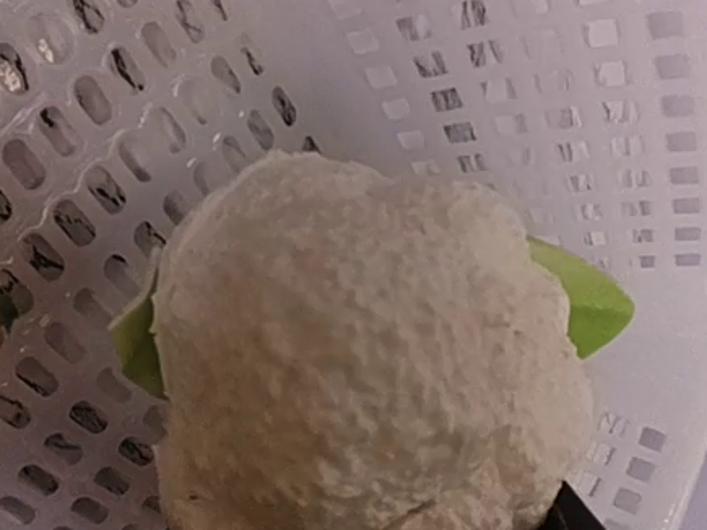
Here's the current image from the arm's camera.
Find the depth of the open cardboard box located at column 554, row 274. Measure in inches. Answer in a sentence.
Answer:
I can't tell, because I don't see any open cardboard box.
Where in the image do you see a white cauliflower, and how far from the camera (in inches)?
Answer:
column 360, row 392, 2.6 inches
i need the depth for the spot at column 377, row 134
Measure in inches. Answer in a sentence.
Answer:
It's roughly 5.9 inches from the lens.
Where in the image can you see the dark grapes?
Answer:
I can't spot any dark grapes.
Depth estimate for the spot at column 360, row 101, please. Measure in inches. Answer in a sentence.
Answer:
Its depth is about 5.7 inches.
